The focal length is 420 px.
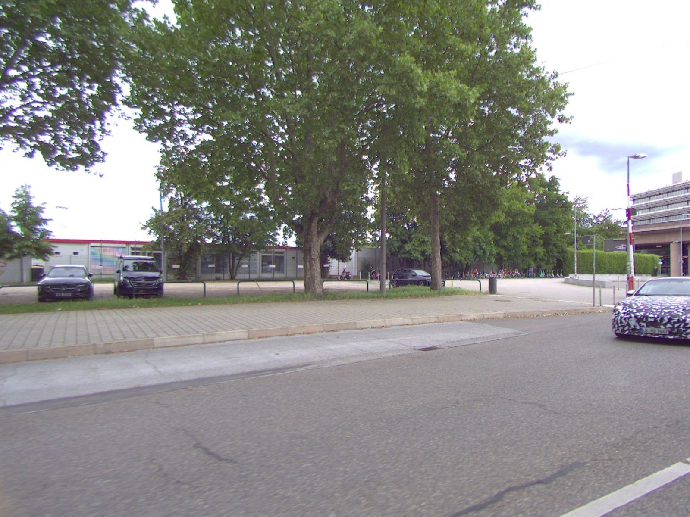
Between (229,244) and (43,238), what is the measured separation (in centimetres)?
1329

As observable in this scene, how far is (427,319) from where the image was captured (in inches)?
490

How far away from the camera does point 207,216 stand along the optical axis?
39.8 m

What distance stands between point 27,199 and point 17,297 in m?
17.2

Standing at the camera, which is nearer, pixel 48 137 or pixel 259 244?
pixel 48 137

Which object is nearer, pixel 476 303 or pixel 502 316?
pixel 502 316

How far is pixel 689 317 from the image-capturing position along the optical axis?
8.63 metres

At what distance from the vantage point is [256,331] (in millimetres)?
9767

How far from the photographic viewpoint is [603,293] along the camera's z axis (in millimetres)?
23063

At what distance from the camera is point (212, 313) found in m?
11.5

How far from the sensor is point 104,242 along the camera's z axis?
3701 centimetres

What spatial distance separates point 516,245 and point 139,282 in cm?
4770

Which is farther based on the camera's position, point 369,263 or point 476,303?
point 369,263

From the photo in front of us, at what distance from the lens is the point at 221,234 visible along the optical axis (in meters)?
38.5

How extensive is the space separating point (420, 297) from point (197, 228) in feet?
74.6

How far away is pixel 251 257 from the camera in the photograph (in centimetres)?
4370

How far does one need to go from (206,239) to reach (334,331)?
30.3 meters

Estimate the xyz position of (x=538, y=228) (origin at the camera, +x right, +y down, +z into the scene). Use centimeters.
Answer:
(2574, -384, 5613)

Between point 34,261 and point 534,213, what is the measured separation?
59459 mm

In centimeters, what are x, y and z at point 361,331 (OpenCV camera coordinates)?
(39, 170, 1026)

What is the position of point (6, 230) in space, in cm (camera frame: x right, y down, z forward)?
(-2347, -184, 2985)

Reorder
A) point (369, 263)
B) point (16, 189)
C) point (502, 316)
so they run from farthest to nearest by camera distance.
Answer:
point (369, 263) → point (16, 189) → point (502, 316)

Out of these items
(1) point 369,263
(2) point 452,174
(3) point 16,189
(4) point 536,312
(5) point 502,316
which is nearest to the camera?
(5) point 502,316
